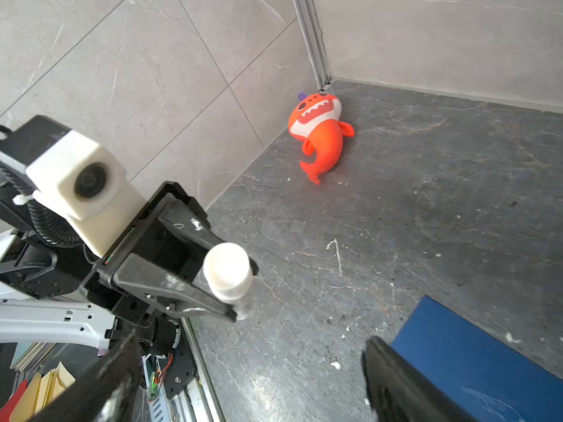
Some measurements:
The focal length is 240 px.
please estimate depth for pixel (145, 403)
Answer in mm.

433 millimeters

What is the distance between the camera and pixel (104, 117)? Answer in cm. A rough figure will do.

50 centimeters

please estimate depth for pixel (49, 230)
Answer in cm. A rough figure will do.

18 centimeters

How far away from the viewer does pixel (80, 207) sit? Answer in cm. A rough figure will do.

11 centimeters

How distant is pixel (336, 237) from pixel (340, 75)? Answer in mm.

531 millimeters

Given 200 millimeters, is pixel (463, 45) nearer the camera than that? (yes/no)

no

